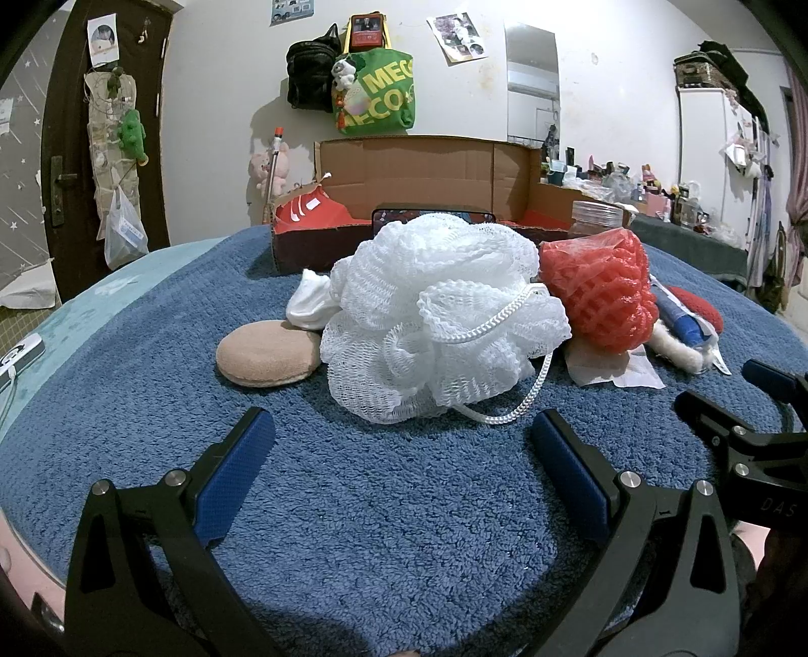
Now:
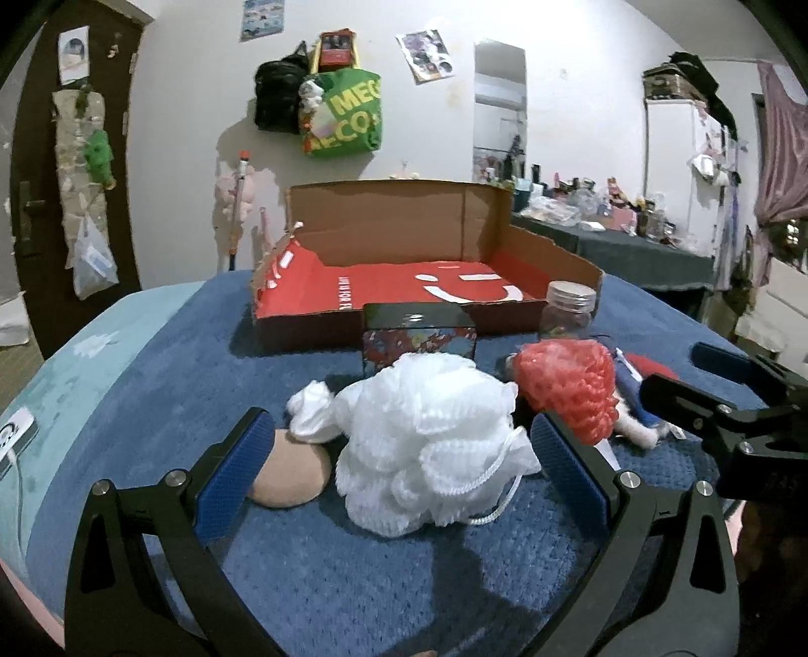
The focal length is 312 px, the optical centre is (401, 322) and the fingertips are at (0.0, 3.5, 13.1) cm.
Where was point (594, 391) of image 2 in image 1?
[626, 265]
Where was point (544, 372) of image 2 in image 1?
[569, 254]
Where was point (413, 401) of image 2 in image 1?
[415, 240]
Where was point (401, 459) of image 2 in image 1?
[397, 310]
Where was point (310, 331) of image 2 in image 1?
[327, 247]
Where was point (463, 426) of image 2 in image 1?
[471, 263]
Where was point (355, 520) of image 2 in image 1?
[337, 398]
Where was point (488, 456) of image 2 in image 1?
[500, 299]
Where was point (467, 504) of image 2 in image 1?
[477, 373]
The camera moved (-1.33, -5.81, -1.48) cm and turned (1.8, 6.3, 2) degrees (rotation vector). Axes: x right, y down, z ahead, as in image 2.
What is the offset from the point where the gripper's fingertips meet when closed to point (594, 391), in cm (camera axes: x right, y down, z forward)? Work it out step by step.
In image 1: (626, 265)
Lens distortion: too large to triangulate
Depth by eye: about 13.3 cm
Right of the camera: about 9.8 cm
Down from the camera: about 3.5 cm
Offset = (right, down, depth) - fingertips = (9.8, 3.5, 13.3) - (0.0, 3.5, 13.1) = (9.8, 0.0, 0.2) cm
Between the fingers? no
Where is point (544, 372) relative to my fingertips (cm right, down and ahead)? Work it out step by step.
In image 1: (569, 254)
Lens distortion: too large to triangulate
Depth by eye: about 15.6 cm
Right of the camera: about 7.8 cm
Down from the camera: about 2.7 cm
Offset = (right, down, depth) - fingertips = (7.8, 2.7, 15.6) - (0.0, 3.5, 13.1) = (7.8, -0.8, 2.5) cm
Between the fingers? no
